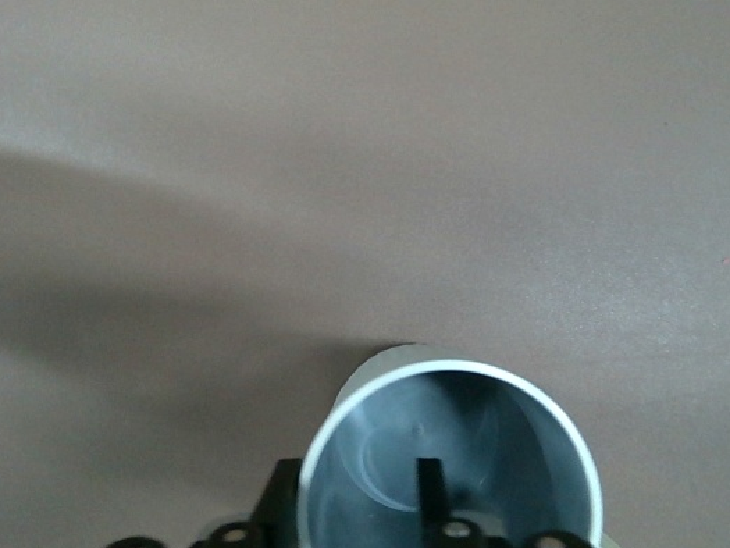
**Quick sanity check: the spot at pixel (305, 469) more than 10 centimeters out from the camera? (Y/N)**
Y

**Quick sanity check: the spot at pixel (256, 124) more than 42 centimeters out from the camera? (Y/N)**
N

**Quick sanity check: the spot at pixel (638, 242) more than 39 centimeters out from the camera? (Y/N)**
N

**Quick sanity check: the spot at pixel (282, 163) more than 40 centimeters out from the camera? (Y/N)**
N

